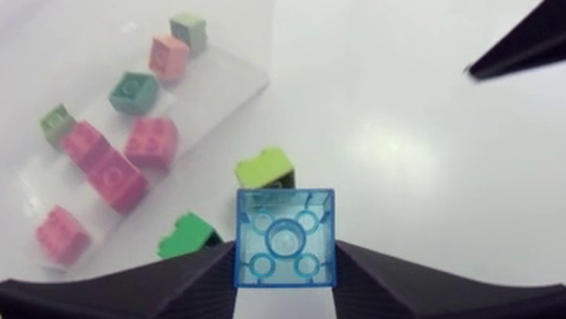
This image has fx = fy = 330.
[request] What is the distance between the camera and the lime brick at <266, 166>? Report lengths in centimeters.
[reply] 19.6
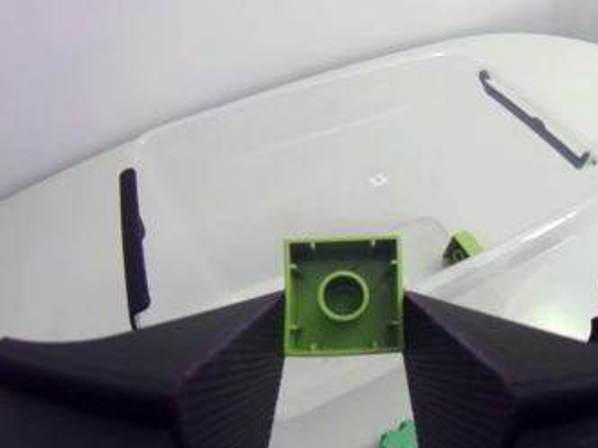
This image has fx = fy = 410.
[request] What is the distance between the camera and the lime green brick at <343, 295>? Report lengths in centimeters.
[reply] 10.9
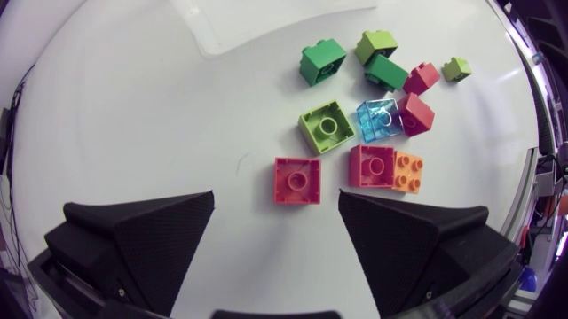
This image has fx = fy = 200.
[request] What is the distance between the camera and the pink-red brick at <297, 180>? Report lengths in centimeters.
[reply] 13.9
